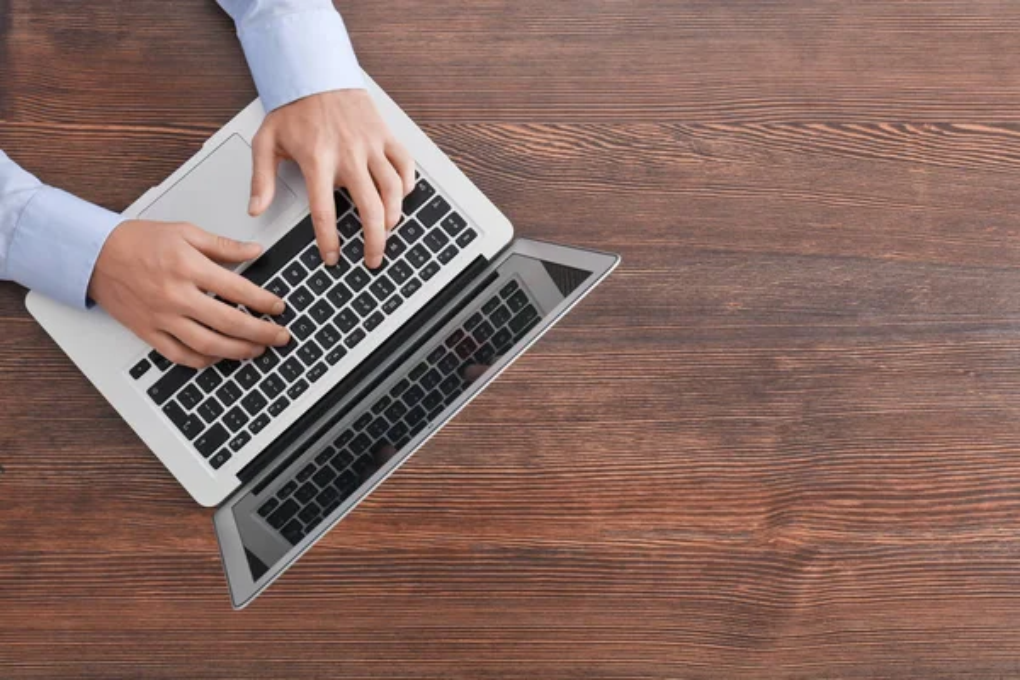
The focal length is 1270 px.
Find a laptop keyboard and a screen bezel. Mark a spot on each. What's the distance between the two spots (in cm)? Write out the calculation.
Laptop keyboard: pixel (306, 318), depth ≈ 90.6 cm
Screen bezel: pixel (383, 473), depth ≈ 91.1 cm
Gap in the image plane ≈ 12.4 cm
Depth gap = 91.1 - 90.6 = 0.5 cm
Total distance = √(gap in the image plane² + depth gap²) = √(12.4² + 0.5²) = 12.4 cm
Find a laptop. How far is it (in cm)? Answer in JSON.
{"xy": [337, 349], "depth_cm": 90.4}
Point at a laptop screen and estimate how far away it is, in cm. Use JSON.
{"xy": [402, 412], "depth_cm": 91.8}
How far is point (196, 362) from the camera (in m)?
0.896
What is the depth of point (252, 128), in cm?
94.2
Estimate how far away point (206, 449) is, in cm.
89.6
